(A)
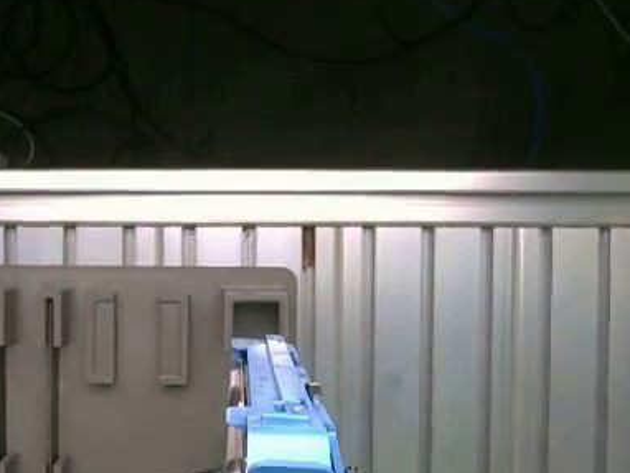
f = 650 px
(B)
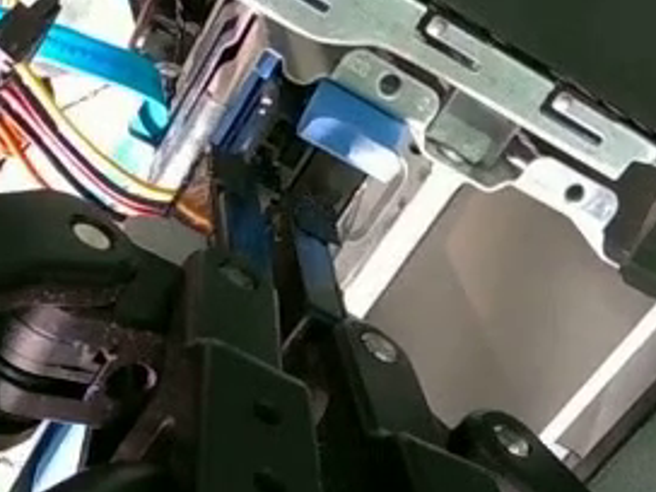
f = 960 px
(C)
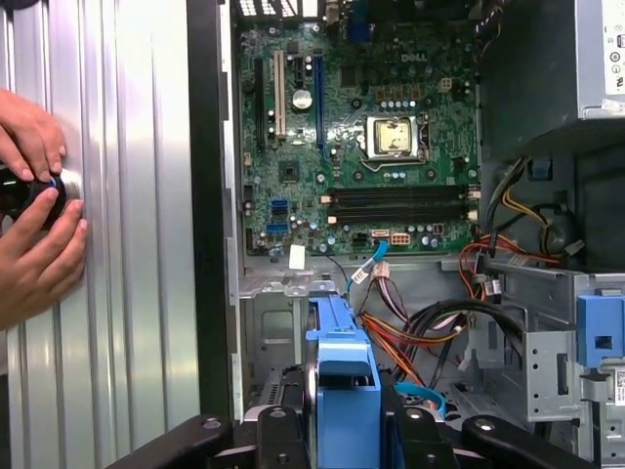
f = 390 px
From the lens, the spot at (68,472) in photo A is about 405 millimeters away.
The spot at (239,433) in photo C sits 108 millimeters from the camera.
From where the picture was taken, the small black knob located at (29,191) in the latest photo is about 376 millimeters away.
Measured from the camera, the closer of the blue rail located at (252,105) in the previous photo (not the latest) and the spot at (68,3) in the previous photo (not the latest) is the blue rail located at (252,105) in the previous photo (not the latest).
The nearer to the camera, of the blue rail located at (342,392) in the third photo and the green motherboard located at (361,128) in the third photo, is the blue rail.
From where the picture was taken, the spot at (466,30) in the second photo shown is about 140 millimeters away.
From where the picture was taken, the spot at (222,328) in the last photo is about 247 millimeters away.
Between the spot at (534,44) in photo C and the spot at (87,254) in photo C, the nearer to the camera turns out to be the spot at (534,44) in photo C.
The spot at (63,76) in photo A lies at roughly 1218 millimeters from the camera.
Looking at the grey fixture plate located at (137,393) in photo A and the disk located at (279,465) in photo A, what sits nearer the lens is the disk.
